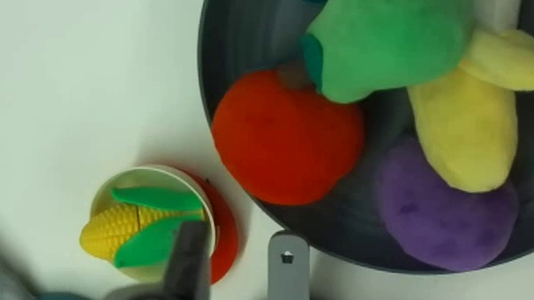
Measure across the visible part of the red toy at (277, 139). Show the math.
Actual span ≈ 7.9 cm
Endpoints: (215, 112), (349, 171)
Apparent span = √((349 − 215)² + (171 − 112)²) = 146 px
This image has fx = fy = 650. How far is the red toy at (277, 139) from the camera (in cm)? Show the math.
Distance = focal length × actual span ÷ apparent span = 650 × 7.9 ÷ 146 = 35.2 cm
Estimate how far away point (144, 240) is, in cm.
39.1
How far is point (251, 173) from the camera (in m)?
0.342
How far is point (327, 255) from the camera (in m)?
0.439
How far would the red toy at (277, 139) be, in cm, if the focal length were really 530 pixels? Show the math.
Distance = focal length × actual span ÷ apparent span = 530 × 7.9 ÷ 146 = 28.7 cm
